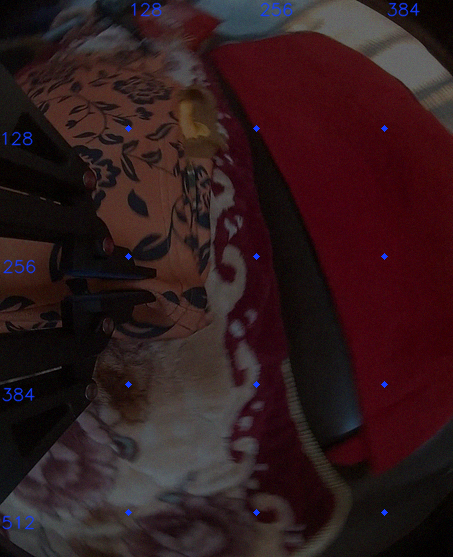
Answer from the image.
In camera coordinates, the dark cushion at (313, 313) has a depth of 248 mm.
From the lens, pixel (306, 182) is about 268 mm away.
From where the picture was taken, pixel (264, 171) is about 302 mm away.
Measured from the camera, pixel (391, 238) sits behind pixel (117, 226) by 86 mm.
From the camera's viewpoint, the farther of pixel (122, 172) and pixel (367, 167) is pixel (367, 167).
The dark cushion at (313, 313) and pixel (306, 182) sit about 188 mm from each other.
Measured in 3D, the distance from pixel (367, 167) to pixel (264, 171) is 172 mm.
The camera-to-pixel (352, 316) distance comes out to 223 mm.
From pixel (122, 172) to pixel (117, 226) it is 48 mm.
